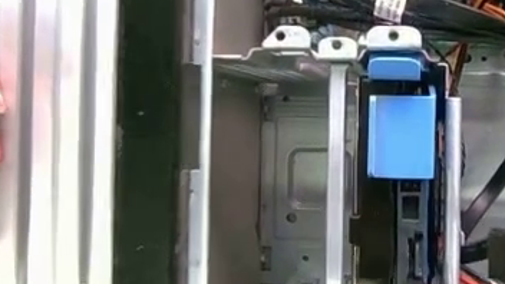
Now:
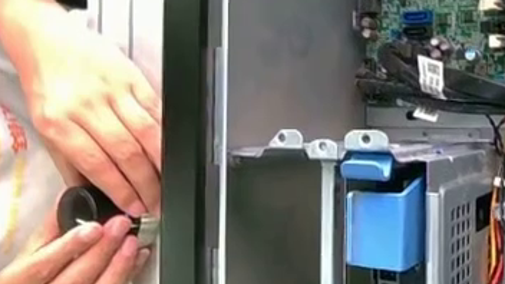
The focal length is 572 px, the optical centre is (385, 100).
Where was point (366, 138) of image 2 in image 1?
[393, 34]
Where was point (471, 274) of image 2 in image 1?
hidden
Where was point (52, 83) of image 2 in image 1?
out of view
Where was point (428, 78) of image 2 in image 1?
out of view
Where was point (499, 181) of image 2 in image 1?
hidden
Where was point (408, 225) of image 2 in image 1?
[435, 131]
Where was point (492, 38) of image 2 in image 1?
out of view
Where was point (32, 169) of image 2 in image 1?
out of view
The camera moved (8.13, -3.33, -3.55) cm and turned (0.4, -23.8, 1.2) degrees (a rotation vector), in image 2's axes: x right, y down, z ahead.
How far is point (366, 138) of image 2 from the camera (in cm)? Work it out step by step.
Same point in image 1: (393, 34)
Lens distortion: small
Without the rotation = (393, 34) rotated by (-0.4, 23.8, -1.2) degrees = (645, 29)
Disparity in x = 645 - 366 = 279 px
Pixels from centre = 645 - 385 = 260 px
Depth = (focal length × move right - pixels from centre × move ahead) / disparity = (572 × 8.13 - 260 × (-3.55)) / 279 = (4650.36 - (-923)) / 279 = 5573.36 / 279 = 20.0 cm
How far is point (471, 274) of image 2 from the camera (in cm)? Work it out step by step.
Same point in image 1: hidden, so can't triangulate
Estimated depth ≈ 24.1 cm
